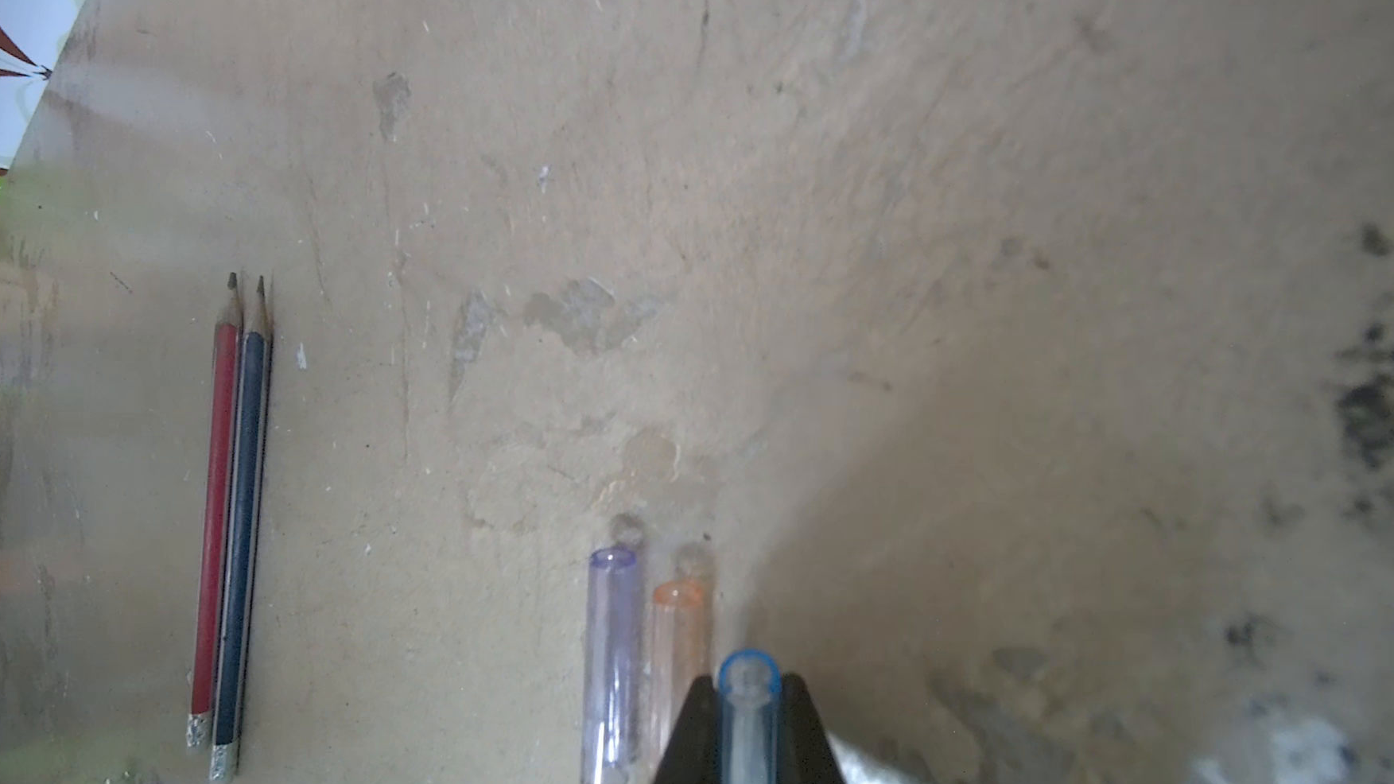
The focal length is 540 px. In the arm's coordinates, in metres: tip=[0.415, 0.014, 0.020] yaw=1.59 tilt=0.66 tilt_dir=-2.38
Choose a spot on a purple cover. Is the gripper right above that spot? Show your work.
Purple cover: at (611, 672)
Where the gripper would land: (752, 701)
Error right in the image ≈ -0.038 m
Error up in the image ≈ -0.006 m (measured in the arm's xy plane; from this camera angle, the point appears above the landing spot)
Image right, in the arm's axes = (cos(yaw), sin(yaw)) = (cos(1.59), sin(1.59)) = (-0.019, 1.000)
Image up, in the arm's axes = (-sin(yaw), cos(yaw)) = (-1.000, -0.019)
Move = error right × image right + error up × image up = -0.038 × (-0.019, 1.000) + (-0.006) × (-1.000, -0.019) = (0.007, -0.038) m
Goal = tip + move = (0.415, 0.014) + (0.007, -0.038) = (0.422, -0.024) m
Length of the move = √(0.007² + (-0.038)²) = 0.039 m
Lined up (within 0.02 m)? 0.039 ≥ 0.02, so no
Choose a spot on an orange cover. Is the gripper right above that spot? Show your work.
Orange cover: at (679, 649)
Where the gripper would land: (752, 701)
Error right in the image ≈ -0.018 m
Error up in the image ≈ 0.004 m
Image right, in the arm's axes = (cos(yaw), sin(yaw)) = (cos(1.59), sin(1.59)) = (-0.019, 1.000)
Image up, in the arm's axes = (-sin(yaw), cos(yaw)) = (-1.000, -0.019)
Move = error right × image right + error up × image up = -0.018 × (-0.019, 1.000) + 0.004 × (-1.000, -0.019) = (-0.004, -0.018) m
Goal = tip + move = (0.415, 0.014) + (-0.004, -0.018) = (0.411, -0.004) m
Length of the move = √((-0.004)² + (-0.018)²) = 0.018 m
Lined up (within 0.02 m)? 0.018 < 0.02, so yes
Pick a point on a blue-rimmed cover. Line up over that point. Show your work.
Blue-rimmed cover: at (750, 756)
Where the gripper would land: (752, 701)
Error right in the image ≈ 0.000 m
Error up in the image ≈ -0.010 m
Image right, in the arm's axes = (cos(yaw), sin(yaw)) = (cos(1.59), sin(1.59)) = (-0.019, 1.000)
Image up, in the arm's axes = (-sin(yaw), cos(yaw)) = (-1.000, -0.019)
Move = error right × image right + error up × image up = 0.000 × (-0.019, 1.000) + (-0.010) × (-1.000, -0.019) = (0.010, 0.000) m
Goal = tip + move = (0.415, 0.014) + (0.010, 0.000) = (0.425, 0.014) m
Length of the move = √(0.010² + 0.000²) = 0.010 m
Already lined up (within 0.02 m)? 0.010 < 0.02, so yes
